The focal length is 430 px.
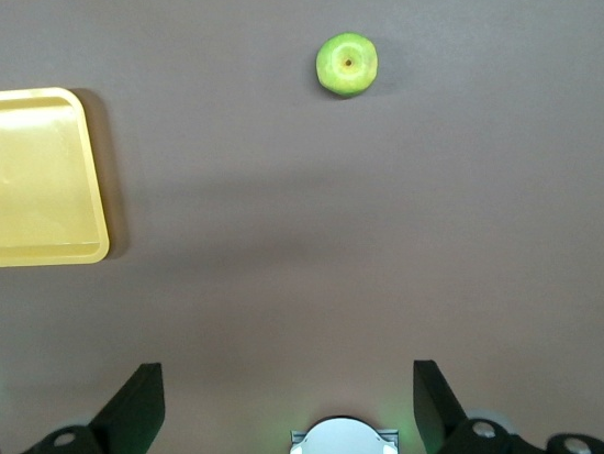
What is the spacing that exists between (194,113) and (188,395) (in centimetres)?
48.2

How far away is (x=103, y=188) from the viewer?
2.178 feet

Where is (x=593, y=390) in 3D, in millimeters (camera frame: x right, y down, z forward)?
(470, 264, 670)

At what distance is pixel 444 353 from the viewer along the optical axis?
2.229 ft

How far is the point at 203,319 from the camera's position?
709mm

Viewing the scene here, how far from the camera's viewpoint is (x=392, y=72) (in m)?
0.568

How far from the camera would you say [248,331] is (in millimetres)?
707

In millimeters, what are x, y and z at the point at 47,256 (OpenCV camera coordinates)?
(-396, 46, 673)

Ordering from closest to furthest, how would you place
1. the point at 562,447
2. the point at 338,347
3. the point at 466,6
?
the point at 562,447, the point at 466,6, the point at 338,347

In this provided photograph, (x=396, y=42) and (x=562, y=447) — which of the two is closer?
(x=562, y=447)

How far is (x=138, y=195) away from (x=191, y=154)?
10.9 centimetres

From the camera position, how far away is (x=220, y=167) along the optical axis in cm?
63.3

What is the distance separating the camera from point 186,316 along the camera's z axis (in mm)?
712

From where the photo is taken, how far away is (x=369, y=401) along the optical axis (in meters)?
0.720

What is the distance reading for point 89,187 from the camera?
0.662m

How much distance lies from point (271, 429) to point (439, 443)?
28.04 inches

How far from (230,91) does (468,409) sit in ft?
2.078

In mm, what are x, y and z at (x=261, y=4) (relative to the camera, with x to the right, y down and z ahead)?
(-54, -299, 563)

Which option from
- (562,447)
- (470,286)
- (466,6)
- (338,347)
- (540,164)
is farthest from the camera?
(338,347)

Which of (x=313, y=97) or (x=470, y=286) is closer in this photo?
(x=313, y=97)

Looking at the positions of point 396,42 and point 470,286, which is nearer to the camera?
point 396,42

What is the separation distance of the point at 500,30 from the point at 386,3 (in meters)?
0.154

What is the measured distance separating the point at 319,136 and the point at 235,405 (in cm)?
48.4
